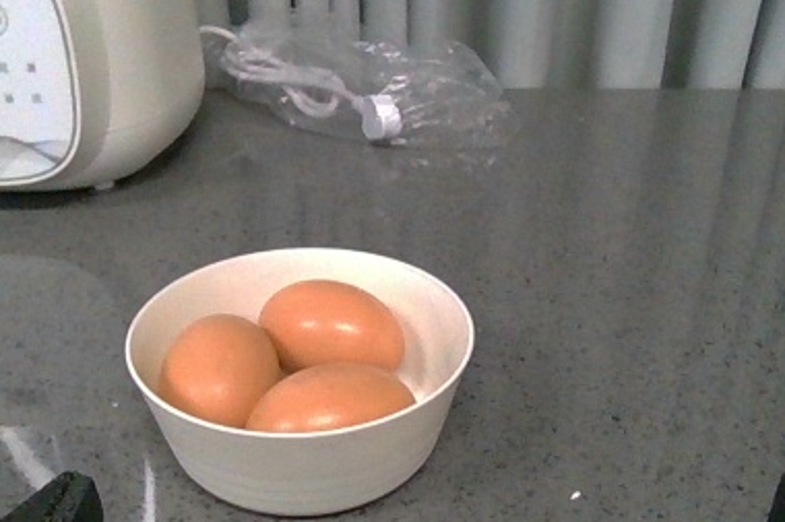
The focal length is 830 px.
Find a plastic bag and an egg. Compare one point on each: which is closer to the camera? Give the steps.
Plastic bag: at (331, 83), depth: about 63.3 cm
Egg: at (331, 395), depth: about 25.5 cm
Depths: 25.5 < 63.3
Answer: egg
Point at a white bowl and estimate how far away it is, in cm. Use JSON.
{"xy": [306, 475], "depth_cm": 24.8}
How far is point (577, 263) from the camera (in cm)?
42.7
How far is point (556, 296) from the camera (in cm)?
39.6
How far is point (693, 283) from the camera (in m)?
0.405
